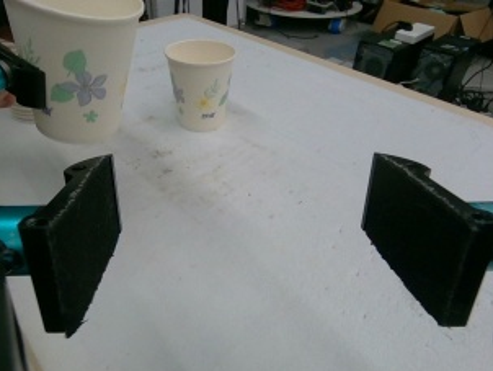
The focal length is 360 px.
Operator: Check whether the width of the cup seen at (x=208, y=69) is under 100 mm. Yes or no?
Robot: Yes
